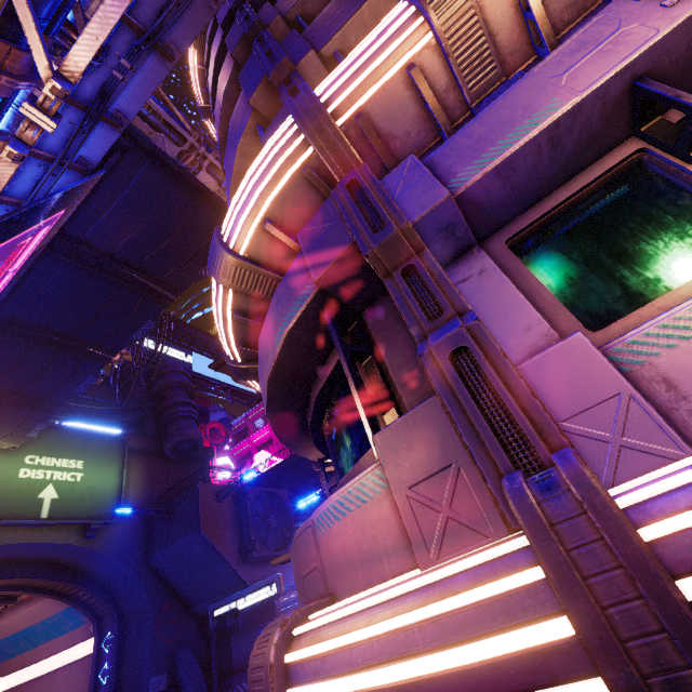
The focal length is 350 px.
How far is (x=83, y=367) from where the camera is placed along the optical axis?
1441 cm

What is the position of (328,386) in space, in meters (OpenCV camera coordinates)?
(-0.21, 0.47, 4.05)

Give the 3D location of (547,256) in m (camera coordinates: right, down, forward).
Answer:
(1.75, -0.77, 3.01)

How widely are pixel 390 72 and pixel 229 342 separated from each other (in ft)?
14.3

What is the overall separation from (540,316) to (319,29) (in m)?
6.59

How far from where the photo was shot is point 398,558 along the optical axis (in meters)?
2.02

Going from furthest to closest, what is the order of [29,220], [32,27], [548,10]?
1. [29,220]
2. [32,27]
3. [548,10]

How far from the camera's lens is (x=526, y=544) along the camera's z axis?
4.61 feet

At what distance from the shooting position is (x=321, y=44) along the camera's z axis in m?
5.71

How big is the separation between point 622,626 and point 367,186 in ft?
9.86

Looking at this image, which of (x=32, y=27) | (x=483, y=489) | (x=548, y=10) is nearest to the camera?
(x=483, y=489)

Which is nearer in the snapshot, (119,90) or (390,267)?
(390,267)

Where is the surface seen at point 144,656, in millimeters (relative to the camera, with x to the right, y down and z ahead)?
(-10782, 16621, 18500)

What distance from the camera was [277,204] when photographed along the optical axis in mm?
4238

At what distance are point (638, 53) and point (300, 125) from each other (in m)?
2.89

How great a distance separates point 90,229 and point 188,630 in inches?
899

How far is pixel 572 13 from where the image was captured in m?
3.42

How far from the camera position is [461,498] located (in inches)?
67.1

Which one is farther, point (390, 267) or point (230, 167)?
point (230, 167)

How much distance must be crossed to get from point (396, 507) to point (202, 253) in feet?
39.6

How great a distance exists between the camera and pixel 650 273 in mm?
2533

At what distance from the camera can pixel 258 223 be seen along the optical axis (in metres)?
4.38

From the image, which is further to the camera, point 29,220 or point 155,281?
point 155,281
